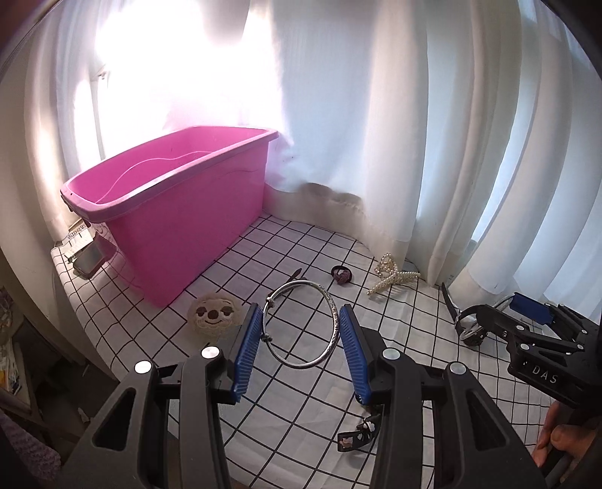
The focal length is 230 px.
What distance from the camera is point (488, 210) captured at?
28.5 centimetres

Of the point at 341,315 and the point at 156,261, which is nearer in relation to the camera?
the point at 341,315

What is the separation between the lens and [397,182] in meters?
0.301

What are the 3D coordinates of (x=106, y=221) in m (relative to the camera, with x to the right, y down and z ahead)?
(-0.178, -0.027, 0.155)

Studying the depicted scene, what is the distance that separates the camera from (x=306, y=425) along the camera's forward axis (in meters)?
0.198

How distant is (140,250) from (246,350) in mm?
210

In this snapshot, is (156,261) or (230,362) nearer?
(230,362)

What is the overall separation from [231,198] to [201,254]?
0.328 feet

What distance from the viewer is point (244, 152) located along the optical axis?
326 millimetres

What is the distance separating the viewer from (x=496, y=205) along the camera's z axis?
267 mm

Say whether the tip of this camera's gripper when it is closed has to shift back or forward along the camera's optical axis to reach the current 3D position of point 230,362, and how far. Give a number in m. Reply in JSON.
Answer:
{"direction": "back", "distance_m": 0.059}

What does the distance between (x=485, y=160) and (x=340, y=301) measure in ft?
1.020

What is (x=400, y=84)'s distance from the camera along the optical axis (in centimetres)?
22.0

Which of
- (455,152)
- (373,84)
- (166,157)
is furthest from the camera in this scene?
(166,157)

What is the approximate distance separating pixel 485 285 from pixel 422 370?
1.066 ft

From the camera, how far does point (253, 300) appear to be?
0.328 meters

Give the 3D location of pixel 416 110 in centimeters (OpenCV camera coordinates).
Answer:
(14.6, -17.7, 22.6)

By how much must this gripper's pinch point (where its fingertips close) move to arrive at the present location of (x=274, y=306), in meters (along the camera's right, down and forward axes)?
(-0.038, 0.044, 0.193)

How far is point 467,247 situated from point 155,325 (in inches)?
20.48

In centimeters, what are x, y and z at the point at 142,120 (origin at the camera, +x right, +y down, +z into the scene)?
(-47.1, -38.8, 48.4)

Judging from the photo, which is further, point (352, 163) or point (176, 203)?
point (352, 163)

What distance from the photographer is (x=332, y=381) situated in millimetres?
242

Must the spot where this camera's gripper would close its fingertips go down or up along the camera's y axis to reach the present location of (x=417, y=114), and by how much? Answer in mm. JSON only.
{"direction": "up", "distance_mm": 208}

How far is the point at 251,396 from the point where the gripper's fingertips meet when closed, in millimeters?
167

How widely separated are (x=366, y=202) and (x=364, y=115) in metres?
0.157

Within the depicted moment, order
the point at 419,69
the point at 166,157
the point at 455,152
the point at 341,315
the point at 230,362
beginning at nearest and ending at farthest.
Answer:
the point at 230,362 < the point at 341,315 < the point at 419,69 < the point at 455,152 < the point at 166,157

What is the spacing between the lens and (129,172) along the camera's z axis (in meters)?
0.339
